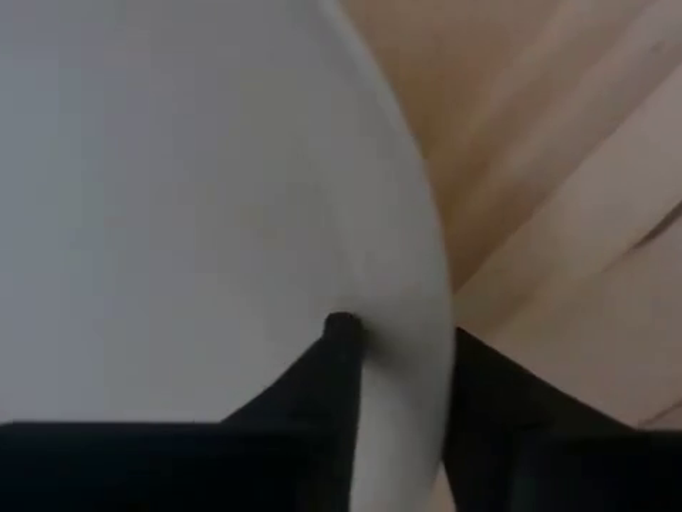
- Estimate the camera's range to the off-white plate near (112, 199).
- 117 millimetres
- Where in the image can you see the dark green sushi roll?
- Dark green sushi roll not found
